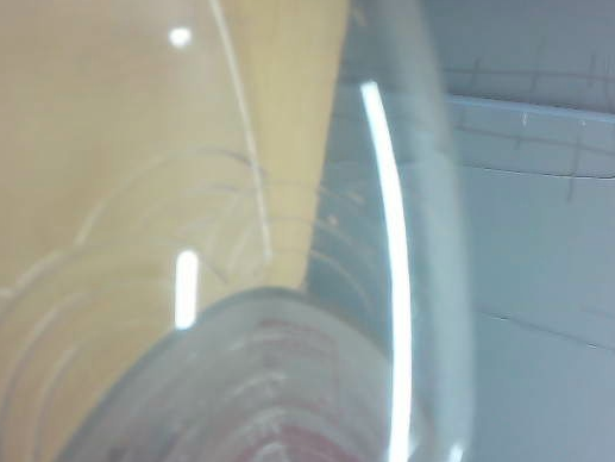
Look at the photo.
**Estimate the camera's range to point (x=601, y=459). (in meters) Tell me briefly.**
Roughly 1.56 m.

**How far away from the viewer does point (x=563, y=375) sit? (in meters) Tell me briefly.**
About 1.57 m.

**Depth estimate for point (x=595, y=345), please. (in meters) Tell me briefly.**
Around 1.54 m.

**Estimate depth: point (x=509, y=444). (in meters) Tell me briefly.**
It's 1.63 m away.

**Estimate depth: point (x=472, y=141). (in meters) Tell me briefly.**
Point (x=472, y=141) sits about 1.59 m away.

